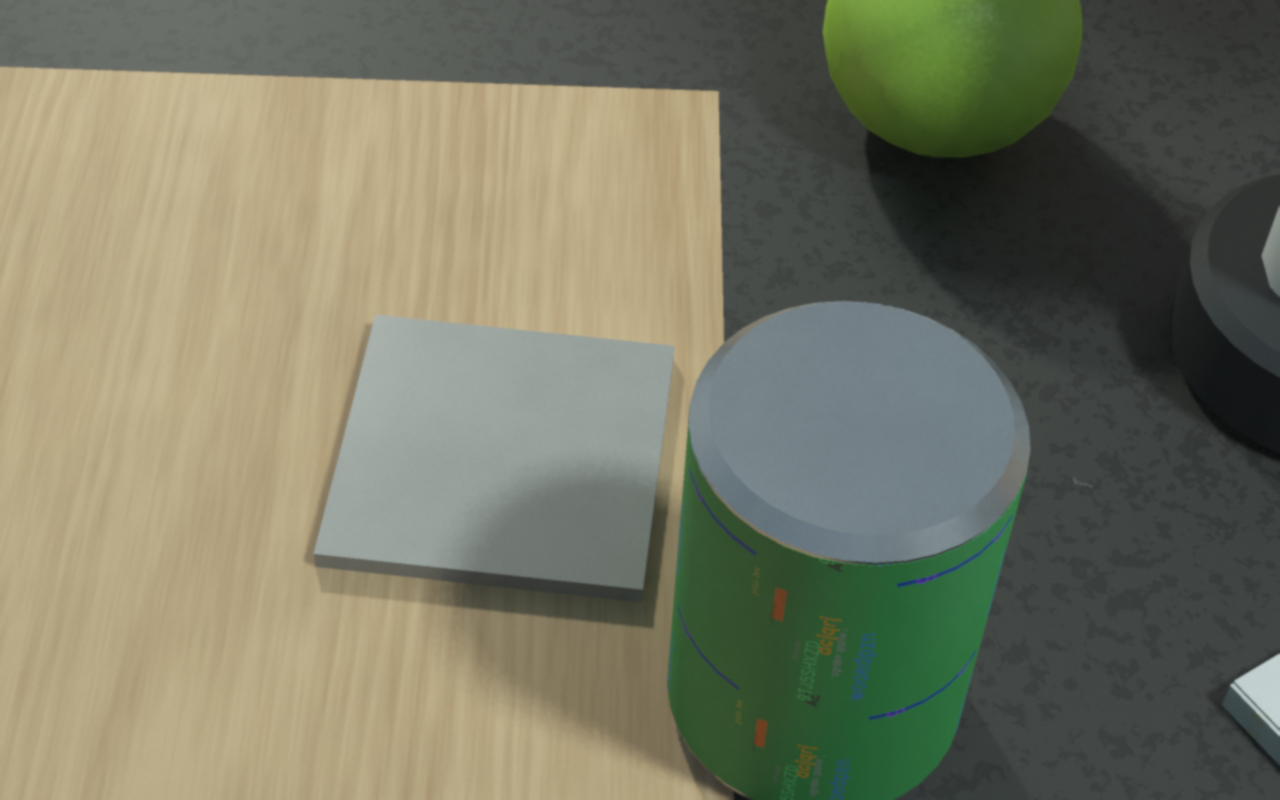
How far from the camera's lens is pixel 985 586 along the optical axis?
0.474 m

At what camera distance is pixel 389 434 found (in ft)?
1.942

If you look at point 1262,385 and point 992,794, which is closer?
point 992,794

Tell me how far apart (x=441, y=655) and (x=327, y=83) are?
0.739 ft

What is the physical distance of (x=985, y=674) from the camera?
55.5 centimetres

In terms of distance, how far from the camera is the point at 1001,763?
1.763ft

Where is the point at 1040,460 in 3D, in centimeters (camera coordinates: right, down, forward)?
(11.2, 1.7, 60.2)

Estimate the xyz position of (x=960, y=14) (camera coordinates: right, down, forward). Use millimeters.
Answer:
(93, -112, 628)

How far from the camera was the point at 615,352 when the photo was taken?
0.615m

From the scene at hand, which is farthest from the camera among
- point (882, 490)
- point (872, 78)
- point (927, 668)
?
point (872, 78)

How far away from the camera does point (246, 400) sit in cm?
60.6

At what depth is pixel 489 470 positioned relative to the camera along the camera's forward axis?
0.585 metres

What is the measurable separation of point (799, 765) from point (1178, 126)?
29.2 centimetres

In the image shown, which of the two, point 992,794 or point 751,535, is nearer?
point 751,535

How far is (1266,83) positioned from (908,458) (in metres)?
0.318

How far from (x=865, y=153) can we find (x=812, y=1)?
7.6 centimetres

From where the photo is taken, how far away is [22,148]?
67.0cm
